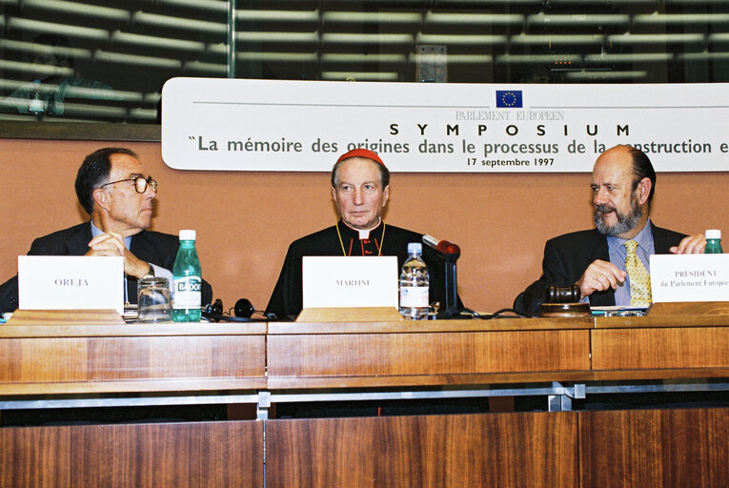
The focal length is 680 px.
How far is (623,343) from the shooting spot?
1.69 meters

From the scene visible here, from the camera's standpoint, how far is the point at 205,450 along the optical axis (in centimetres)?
154

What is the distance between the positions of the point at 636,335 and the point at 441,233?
164 centimetres

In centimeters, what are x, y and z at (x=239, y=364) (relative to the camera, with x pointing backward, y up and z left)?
(-160, -28, 29)

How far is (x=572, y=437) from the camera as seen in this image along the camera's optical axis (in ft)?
5.33

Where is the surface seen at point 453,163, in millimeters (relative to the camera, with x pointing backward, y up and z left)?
(-3197, 378, -416)

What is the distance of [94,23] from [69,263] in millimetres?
2005

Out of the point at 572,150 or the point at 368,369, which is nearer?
the point at 368,369

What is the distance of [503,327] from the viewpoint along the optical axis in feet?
5.49

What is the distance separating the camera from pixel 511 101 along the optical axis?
3.22m

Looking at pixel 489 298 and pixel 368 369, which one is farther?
pixel 489 298

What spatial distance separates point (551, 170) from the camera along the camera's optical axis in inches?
127

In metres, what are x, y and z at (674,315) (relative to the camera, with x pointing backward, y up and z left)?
(-1.72, -0.18, -0.78)

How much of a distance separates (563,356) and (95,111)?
2429 mm

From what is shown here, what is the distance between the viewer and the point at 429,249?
9.22ft

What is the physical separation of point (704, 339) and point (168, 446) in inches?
52.1

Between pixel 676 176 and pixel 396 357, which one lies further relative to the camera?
pixel 676 176

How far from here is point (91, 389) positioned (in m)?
1.55

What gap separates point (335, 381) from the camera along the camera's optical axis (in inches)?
63.7

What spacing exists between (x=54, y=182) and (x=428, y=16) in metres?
1.96

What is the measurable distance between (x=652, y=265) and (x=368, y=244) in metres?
1.38
